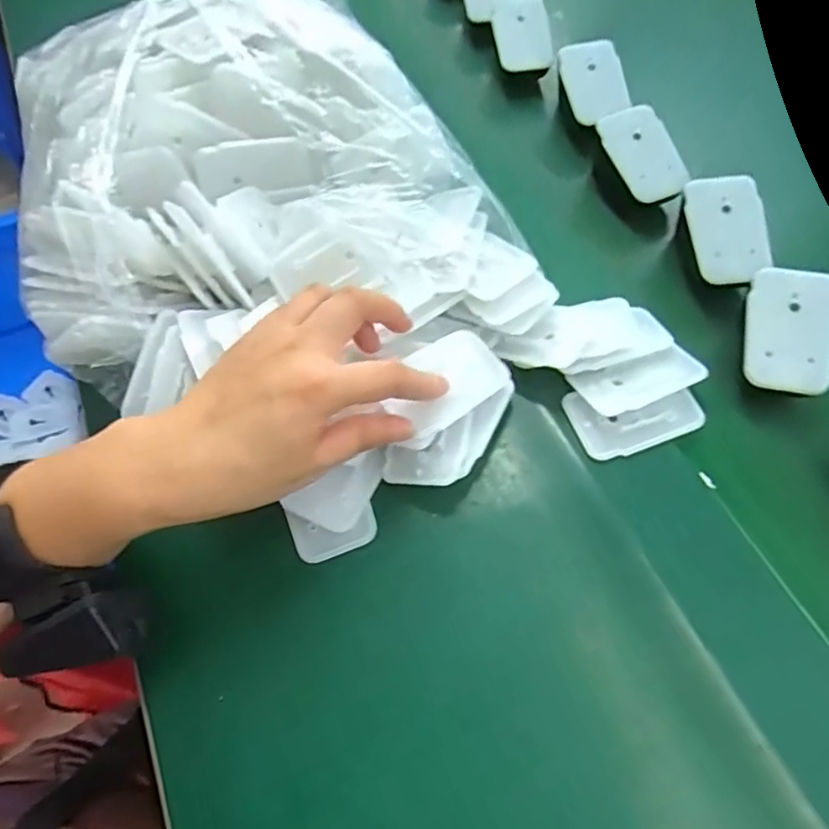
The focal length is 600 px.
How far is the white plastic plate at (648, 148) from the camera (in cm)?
40.0
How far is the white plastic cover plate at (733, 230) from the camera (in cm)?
36.2
